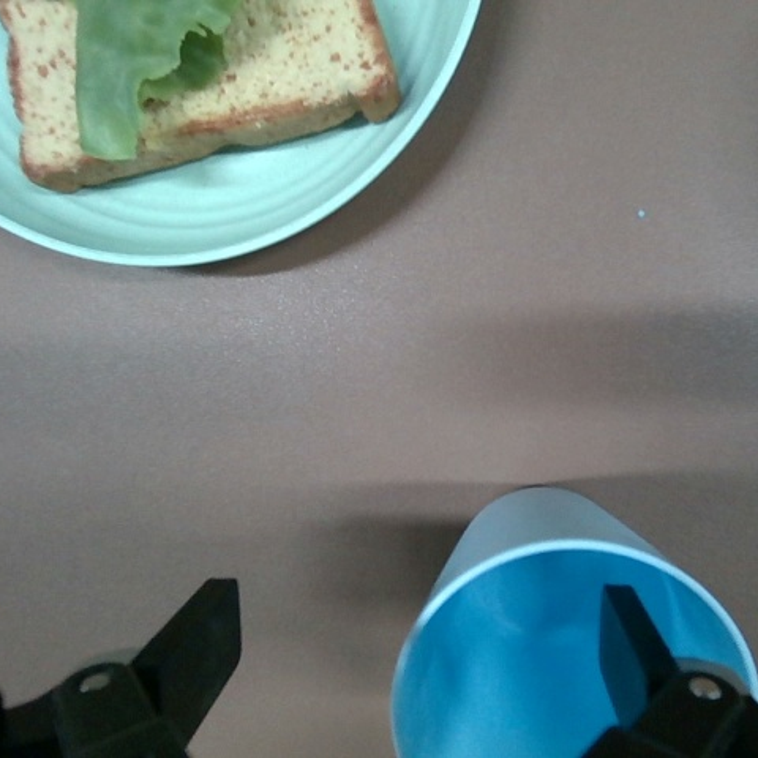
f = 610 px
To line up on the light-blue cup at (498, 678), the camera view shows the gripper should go down.
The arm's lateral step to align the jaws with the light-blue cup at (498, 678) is 1 in to the right.
